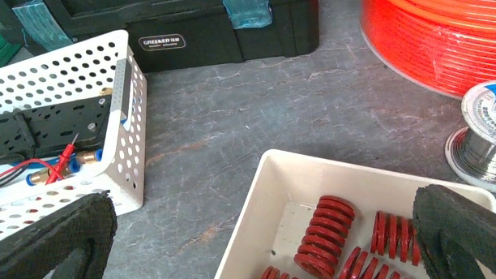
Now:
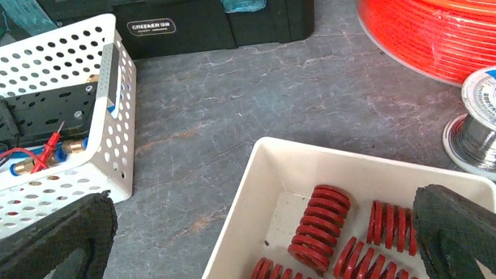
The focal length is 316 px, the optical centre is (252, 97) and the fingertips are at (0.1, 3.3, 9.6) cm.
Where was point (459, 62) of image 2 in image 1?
[460, 76]
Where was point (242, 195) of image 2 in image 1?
[250, 205]
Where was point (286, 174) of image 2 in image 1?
[292, 186]
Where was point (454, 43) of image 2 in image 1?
[454, 58]
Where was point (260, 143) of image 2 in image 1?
[267, 156]
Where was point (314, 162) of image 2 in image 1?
[319, 174]
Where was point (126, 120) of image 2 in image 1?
[137, 132]
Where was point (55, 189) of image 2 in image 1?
[70, 198]
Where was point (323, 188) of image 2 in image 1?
[328, 199]
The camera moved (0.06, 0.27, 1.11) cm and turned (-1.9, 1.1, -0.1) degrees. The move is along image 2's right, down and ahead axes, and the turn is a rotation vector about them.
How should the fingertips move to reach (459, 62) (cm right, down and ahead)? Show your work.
Match in image 1: (460, 76)
Lens distortion: small
Corrected for the turn = (460, 76) rotated by (1.9, -1.1, 0.1) degrees = (452, 66)
Shift in x = 452 - 459 = -7 px, too small to triangulate
Depth by eye ≈ 28.0 cm
Right of the camera ≈ 18.6 cm
Down from the camera ≈ -3.1 cm
From the fingertips = (right, down, depth) - fingertips = (18.6, -3.1, 28.0) - (0.1, 3.3, 9.6) = (18.5, -6.4, 18.4) cm
Is that point where the fingertips would close? no
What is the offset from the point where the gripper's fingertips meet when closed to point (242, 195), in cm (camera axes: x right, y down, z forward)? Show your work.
Match in image 1: (250, 205)
Lens distortion: small
Corrected for the turn = (250, 205) rotated by (1.9, -1.1, 0.1) degrees = (244, 193)
Shift in x = 244 - 242 = 2 px, too small to triangulate
Depth by eye ≈ 20.2 cm
Right of the camera = (x - centre x) · depth / focal length = (242 - 252) · 20.2 / 316 = -0.6 cm
Down from the camera = (y - centre y) · depth / focal length = (195 - 97) · 20.2 / 316 = 6.3 cm
From the fingertips = (right, down, depth) - fingertips = (-0.6, 6.3, 20.2) - (0.1, 3.3, 9.6) = (-0.7, 3.0, 10.6) cm
Is that point where the fingertips would close? no
